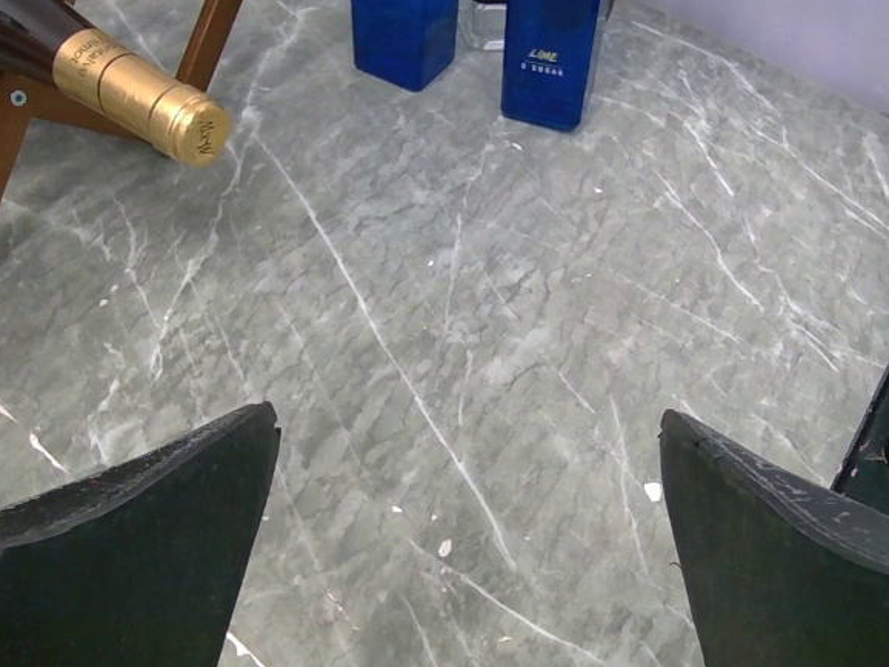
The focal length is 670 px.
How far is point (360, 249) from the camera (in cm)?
39.8
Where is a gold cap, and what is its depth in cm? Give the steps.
Position in the image: (108, 79)
Edges: (124, 127), (157, 70)
Apparent span = sqrt((157 - 124)^2 + (127 - 70)^2) = 66 px
Actual span: about 2.6 cm
Depth = focal length * actual span / apparent span = 670 * 2.6 / 66 = 26.4 cm
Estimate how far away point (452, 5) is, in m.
0.483
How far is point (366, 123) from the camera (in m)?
0.468
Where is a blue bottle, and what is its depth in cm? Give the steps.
Position in the image: (402, 2)
Edges: (352, 32), (456, 32)
Apparent span = 456 - 352 = 104 px
Actual span: about 7.6 cm
Depth = focal length * actual span / apparent span = 670 * 7.6 / 104 = 49.0 cm
